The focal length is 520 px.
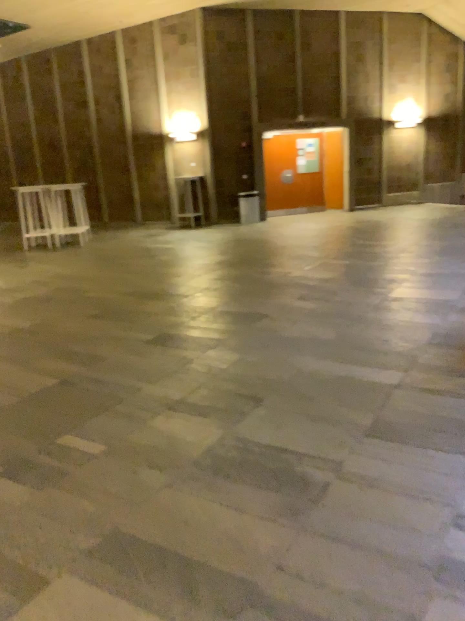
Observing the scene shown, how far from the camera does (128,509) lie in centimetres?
199

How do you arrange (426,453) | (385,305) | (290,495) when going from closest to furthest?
1. (290,495)
2. (426,453)
3. (385,305)

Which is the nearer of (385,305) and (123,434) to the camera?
(123,434)

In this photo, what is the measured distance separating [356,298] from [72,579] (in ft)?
12.2

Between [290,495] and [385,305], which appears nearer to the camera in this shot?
[290,495]

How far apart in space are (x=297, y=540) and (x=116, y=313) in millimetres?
3335

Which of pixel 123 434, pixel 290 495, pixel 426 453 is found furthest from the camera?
pixel 123 434

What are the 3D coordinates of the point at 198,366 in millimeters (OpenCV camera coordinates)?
(-218, 415, 3453)

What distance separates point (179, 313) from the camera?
15.4 ft

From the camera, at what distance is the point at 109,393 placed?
3.10m

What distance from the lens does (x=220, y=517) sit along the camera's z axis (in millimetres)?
1897

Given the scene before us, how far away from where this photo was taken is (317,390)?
2.94 m

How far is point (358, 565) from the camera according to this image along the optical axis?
1613 mm

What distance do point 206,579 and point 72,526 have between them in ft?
1.93

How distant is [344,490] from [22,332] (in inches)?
129

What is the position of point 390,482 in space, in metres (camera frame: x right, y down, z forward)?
(0.62, 0.70, 2.03)

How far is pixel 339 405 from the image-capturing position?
2.73 m

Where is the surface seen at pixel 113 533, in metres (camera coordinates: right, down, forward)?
(-0.42, 0.82, 1.86)

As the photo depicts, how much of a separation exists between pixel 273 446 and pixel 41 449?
3.67 ft

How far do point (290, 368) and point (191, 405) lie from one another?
0.78m

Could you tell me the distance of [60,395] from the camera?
3.13 m

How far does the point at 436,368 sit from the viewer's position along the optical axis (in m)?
3.15
